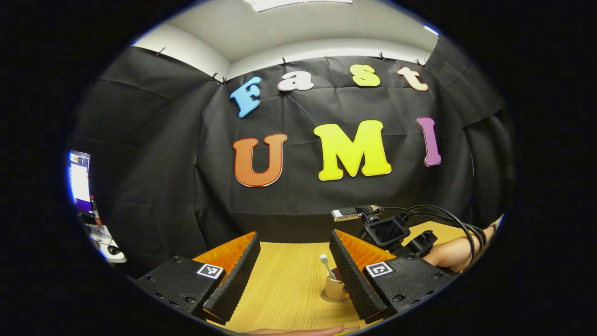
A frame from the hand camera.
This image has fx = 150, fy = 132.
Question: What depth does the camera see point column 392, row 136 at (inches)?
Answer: Around 23.6 in

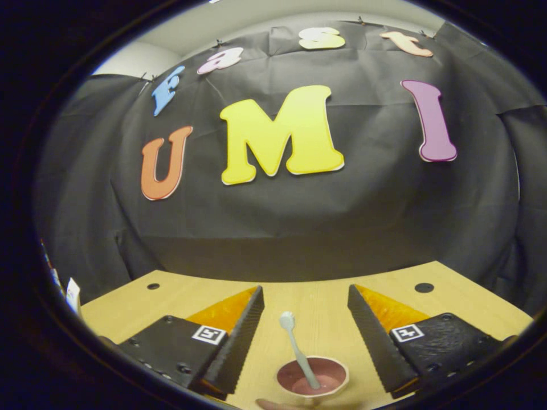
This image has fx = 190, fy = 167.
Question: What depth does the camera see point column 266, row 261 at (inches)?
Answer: Around 19.6 in

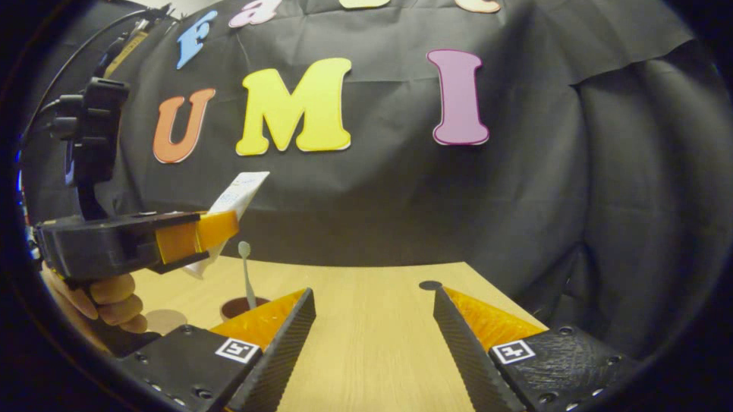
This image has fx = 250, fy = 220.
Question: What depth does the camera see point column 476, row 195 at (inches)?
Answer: Around 23.0 in

